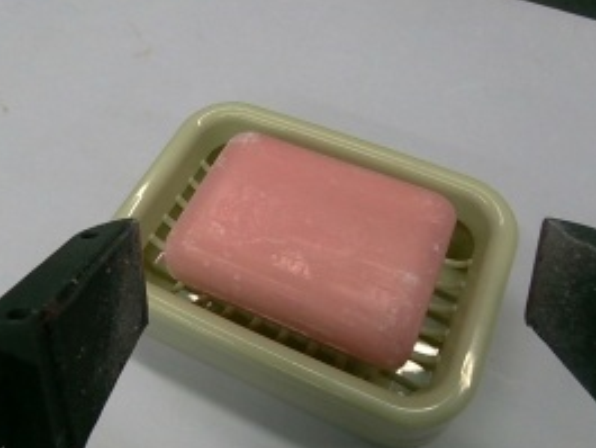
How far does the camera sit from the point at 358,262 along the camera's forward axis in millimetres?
136

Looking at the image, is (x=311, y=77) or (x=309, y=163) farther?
(x=311, y=77)

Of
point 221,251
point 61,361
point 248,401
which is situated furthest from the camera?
point 248,401

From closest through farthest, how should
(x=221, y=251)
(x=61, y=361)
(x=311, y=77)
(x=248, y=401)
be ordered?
(x=61, y=361) → (x=221, y=251) → (x=248, y=401) → (x=311, y=77)

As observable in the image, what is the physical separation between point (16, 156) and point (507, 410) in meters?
0.222

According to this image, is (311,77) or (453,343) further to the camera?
(311,77)

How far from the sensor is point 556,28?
25.0cm

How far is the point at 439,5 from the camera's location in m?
0.262

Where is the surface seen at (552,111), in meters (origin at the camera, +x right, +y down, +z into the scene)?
(0.115, -0.051, 0.221)

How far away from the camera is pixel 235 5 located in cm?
26.7

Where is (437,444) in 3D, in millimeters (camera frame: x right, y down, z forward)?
(44, 69, 152)

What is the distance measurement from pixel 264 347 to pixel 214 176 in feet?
0.177

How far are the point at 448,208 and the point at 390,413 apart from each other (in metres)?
0.061

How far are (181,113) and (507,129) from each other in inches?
5.82

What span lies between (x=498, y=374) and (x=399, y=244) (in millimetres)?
63

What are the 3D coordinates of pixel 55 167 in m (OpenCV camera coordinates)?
(-0.106, -0.025, 0.213)

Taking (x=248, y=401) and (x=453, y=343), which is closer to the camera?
(x=453, y=343)

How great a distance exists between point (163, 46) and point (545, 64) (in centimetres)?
19.1

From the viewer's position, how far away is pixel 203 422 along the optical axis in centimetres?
15.8

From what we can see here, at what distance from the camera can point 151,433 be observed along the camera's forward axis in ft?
0.513

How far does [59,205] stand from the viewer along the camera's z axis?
0.666 feet

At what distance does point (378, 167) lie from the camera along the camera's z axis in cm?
17.1

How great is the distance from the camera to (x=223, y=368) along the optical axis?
0.160 meters
